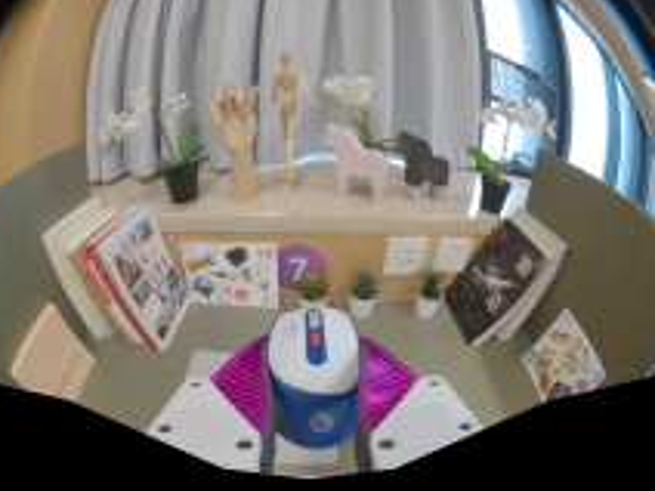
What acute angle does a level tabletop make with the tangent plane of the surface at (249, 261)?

about 81°

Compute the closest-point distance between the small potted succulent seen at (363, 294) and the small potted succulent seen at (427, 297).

about 9 cm

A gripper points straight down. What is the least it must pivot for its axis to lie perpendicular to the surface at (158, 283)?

about 76°

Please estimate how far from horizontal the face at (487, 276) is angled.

about 64°

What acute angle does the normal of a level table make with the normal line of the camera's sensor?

about 59°

